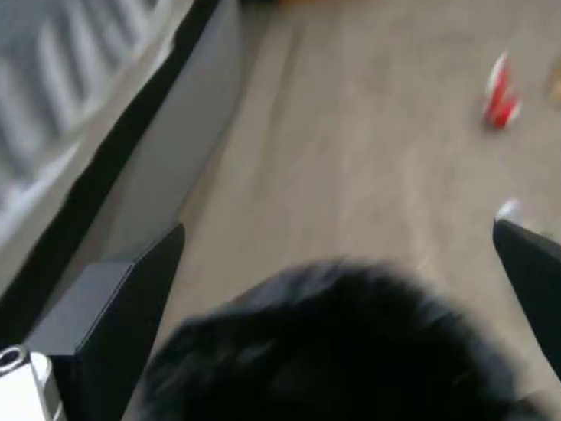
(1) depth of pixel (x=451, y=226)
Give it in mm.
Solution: 675 millimetres
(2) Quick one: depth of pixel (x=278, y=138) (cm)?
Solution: 98.4 centimetres
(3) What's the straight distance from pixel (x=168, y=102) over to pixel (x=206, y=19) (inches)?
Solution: 10.9 inches
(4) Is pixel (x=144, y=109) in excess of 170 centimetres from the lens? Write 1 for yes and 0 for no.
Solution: 0
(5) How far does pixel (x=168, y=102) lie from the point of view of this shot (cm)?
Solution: 81.8 centimetres
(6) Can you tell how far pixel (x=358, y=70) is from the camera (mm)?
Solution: 1125 millimetres
